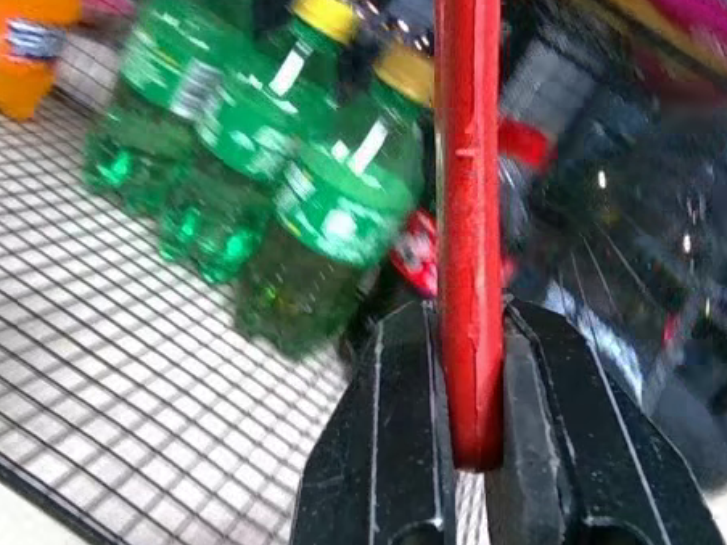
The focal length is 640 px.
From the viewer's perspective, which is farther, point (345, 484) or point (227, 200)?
point (227, 200)

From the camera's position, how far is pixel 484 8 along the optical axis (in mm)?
74

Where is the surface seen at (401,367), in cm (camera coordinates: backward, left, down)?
(-7.6, -0.5, 1.1)

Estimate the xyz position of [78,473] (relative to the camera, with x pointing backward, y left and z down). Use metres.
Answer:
(-0.205, 0.090, 0.064)

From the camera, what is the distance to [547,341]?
7.9 centimetres

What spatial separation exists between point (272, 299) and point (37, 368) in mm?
110

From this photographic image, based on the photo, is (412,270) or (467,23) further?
(412,270)

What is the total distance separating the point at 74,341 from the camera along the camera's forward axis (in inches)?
9.98

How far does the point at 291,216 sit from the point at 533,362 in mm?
223

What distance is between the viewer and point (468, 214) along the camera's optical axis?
74 mm

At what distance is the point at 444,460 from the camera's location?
2.48 inches

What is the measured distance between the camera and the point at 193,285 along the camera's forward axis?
1.118 feet

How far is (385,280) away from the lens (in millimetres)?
313

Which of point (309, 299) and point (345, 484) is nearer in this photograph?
point (345, 484)

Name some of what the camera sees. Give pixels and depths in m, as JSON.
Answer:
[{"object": "opener", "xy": [467, 150], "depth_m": 0.074}]

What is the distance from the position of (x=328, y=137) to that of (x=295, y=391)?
123mm

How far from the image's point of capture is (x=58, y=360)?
241 millimetres

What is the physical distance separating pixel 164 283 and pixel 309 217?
9.3 cm
